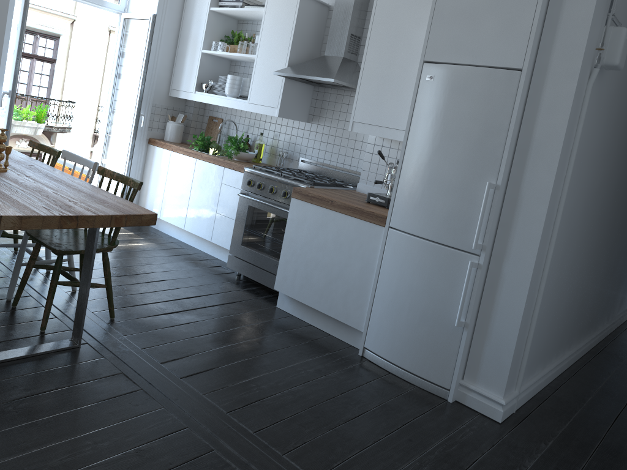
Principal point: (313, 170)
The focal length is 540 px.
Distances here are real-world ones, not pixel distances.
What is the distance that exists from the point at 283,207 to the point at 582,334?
242cm

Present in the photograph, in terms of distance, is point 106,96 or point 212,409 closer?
point 212,409

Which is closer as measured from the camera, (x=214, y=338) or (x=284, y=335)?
(x=214, y=338)

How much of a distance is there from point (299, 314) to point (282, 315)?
11 cm

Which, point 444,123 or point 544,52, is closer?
point 544,52

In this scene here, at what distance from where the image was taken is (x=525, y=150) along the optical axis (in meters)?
2.81

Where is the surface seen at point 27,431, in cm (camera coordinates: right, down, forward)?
(-107, 98, 201)

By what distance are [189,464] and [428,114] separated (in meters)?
2.10

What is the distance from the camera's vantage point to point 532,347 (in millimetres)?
3038

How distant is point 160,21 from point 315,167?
2.15m

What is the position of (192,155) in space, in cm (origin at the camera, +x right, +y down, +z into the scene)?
(-112, -14, 498)

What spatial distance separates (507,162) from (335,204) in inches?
44.5

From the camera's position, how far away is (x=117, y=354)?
107 inches

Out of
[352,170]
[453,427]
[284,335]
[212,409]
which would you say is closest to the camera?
[212,409]

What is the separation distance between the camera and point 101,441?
80.3 inches

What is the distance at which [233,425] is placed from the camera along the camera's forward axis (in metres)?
2.31

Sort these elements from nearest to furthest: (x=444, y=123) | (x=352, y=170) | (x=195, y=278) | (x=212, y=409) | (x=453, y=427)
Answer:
(x=212, y=409) < (x=453, y=427) < (x=444, y=123) < (x=195, y=278) < (x=352, y=170)

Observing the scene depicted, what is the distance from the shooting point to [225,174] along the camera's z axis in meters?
4.68

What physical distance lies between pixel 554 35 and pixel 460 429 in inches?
79.9

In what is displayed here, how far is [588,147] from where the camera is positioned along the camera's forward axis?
10.1 ft

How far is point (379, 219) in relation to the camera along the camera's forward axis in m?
3.26

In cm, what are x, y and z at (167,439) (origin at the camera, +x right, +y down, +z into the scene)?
(-58, 106, 213)

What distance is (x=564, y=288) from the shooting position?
3325 mm
